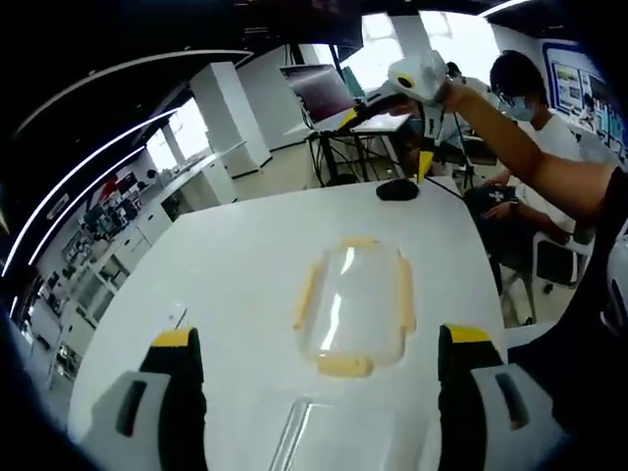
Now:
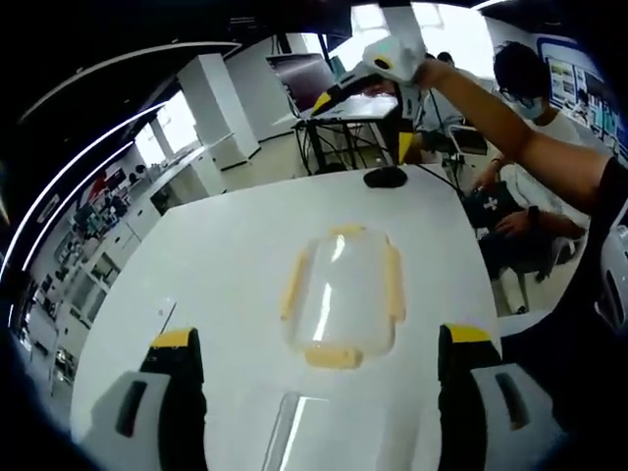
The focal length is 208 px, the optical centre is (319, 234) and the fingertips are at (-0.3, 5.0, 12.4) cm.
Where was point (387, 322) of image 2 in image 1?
[397, 333]
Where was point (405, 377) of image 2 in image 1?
[414, 385]
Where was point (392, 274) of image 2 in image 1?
[403, 286]
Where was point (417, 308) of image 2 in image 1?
[427, 319]
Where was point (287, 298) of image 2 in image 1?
[300, 308]
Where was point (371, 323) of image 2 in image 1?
[382, 333]
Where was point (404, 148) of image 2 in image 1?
[425, 167]
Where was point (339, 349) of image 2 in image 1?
[350, 358]
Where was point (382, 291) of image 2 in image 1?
[392, 303]
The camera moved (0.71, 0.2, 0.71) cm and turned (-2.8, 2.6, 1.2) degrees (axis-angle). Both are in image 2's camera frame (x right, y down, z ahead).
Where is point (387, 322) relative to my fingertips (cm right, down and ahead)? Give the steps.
Match in image 1: (397, 333)
Lens distortion: too large to triangulate
Estimated depth ≈ 22.5 cm
Right of the camera ≈ 8.2 cm
Down from the camera ≈ 10.6 cm
From the fingertips = (right, down, depth) - fingertips = (8.2, 10.6, 22.5) - (-0.3, 5.0, 12.4) = (8.5, 5.6, 10.1) cm
Between the fingers? no
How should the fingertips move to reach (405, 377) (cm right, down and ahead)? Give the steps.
Match in image 1: (414, 385)
Lens distortion: too large to triangulate
Estimated depth ≈ 17.4 cm
Right of the camera ≈ 9.5 cm
Down from the camera ≈ 15.8 cm
From the fingertips = (right, down, depth) - fingertips = (9.5, 15.8, 17.4) - (-0.3, 5.0, 12.4) = (9.8, 10.8, 5.0) cm
Between the fingers? no
